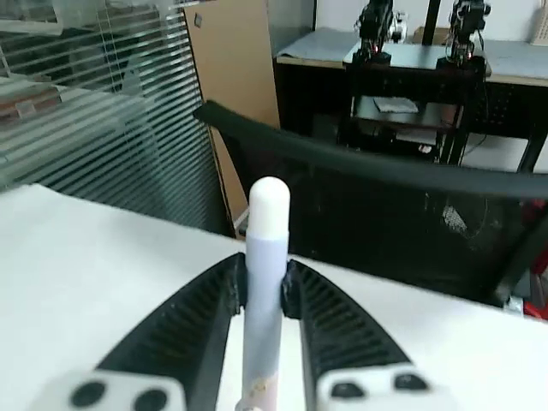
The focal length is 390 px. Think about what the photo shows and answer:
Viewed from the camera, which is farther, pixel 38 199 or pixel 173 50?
pixel 173 50

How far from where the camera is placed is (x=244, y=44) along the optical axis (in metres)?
1.226

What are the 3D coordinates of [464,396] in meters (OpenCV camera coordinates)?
(0.180, 0.189, 0.384)

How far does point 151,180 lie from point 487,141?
1445 mm

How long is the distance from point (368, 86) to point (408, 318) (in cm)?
78.1

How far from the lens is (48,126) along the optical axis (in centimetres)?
75.9

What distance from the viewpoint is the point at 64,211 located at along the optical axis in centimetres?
63.6

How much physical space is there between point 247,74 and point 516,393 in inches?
44.73

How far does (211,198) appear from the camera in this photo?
4.258 ft

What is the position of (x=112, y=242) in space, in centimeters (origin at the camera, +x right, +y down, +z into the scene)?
(-25.2, 5.5, 57.3)

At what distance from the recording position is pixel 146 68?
945 millimetres

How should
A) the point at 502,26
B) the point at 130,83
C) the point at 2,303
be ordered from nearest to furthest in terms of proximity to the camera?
the point at 2,303
the point at 130,83
the point at 502,26

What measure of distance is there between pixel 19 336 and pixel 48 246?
0.162 metres

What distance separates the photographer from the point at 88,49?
0.798 m

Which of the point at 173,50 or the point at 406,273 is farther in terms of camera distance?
the point at 173,50

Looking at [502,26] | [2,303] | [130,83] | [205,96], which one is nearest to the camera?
[2,303]

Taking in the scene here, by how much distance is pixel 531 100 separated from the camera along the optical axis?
55.53 inches

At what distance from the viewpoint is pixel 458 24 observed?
91.0cm

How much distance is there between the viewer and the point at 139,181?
3.290 ft

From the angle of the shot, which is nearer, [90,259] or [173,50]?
[90,259]

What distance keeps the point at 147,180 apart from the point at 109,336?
64.6 cm

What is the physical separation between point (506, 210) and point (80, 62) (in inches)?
31.83

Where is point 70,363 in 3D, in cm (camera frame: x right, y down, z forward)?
(-22.6, 16.8, 41.2)
